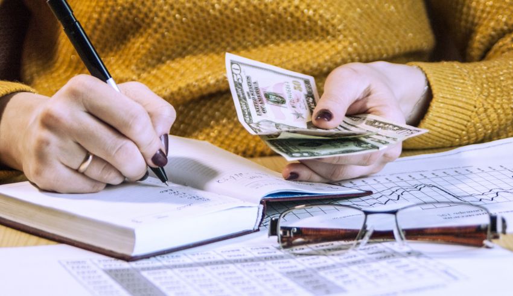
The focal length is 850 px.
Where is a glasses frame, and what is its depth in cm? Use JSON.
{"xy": [397, 229], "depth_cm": 48.4}
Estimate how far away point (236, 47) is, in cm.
72.2
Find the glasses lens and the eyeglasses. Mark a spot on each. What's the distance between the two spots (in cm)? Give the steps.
Glasses lens: pixel (445, 223), depth ≈ 49.7 cm
Eyeglasses: pixel (382, 226), depth ≈ 48.8 cm
Gap across the image ≈ 3.8 cm
Depth gap = 49.7 - 48.8 = 0.9 cm
Total distance = sqrt(gap across the image^2 + depth gap^2) = sqrt(3.8^2 + 0.9^2) = 3.9 cm
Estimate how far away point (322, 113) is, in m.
0.579
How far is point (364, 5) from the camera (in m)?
0.738
